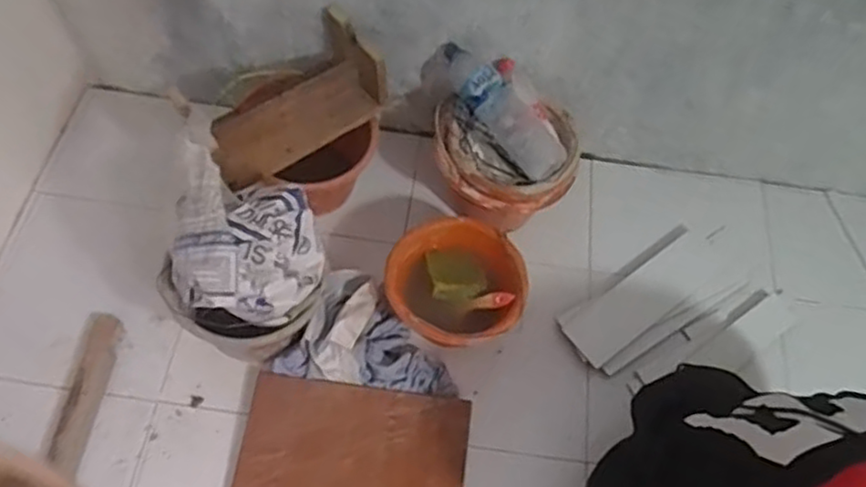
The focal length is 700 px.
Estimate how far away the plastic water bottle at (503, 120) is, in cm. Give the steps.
Opposite edges: (445, 43), (554, 172)
Actual size ≈ 32.8 cm
Apparent size = √((554 − 445)² + (172 − 43)²) = 169 px
Distance = focal length × actual size / apparent size = 700 × 32.8 / 169 = 135.9 cm
